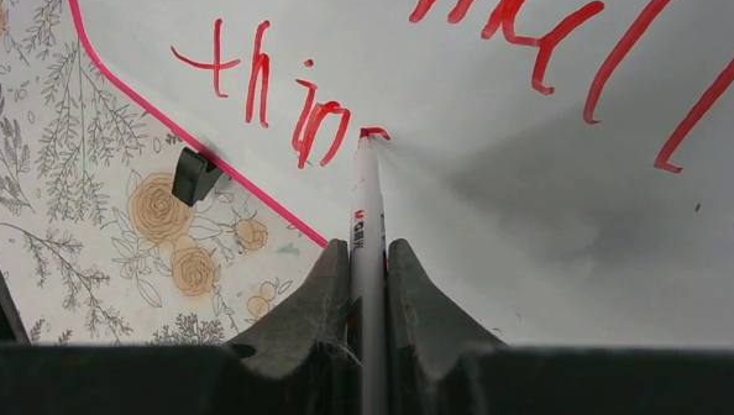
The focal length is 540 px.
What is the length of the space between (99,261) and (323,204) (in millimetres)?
159

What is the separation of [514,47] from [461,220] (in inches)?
2.72

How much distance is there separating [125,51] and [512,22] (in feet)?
0.652

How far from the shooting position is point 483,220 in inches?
7.10

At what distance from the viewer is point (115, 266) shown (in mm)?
308

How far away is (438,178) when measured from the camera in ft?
0.594

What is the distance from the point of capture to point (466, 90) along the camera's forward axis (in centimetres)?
15.3

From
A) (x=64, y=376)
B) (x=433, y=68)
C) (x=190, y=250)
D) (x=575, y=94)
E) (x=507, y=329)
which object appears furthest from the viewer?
(x=190, y=250)

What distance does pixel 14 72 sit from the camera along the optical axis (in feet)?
1.076

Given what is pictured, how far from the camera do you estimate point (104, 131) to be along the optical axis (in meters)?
0.312

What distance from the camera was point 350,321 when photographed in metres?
0.111

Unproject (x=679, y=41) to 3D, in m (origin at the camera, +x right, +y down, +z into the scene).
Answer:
(0.067, -0.036, 0.112)

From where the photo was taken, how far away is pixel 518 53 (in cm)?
13.6

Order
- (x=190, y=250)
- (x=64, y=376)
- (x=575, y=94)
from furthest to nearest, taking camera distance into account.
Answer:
(x=190, y=250)
(x=575, y=94)
(x=64, y=376)

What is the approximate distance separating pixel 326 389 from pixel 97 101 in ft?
0.973

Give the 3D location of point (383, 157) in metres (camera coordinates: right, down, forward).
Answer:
(0.006, -0.018, 0.191)

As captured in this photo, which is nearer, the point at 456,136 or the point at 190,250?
the point at 456,136

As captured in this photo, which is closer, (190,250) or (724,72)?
(724,72)

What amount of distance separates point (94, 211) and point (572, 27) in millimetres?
284

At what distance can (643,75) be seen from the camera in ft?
0.398

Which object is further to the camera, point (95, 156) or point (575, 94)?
point (95, 156)

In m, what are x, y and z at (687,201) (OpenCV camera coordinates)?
(0.081, -0.001, 0.133)

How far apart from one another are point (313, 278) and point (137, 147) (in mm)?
234
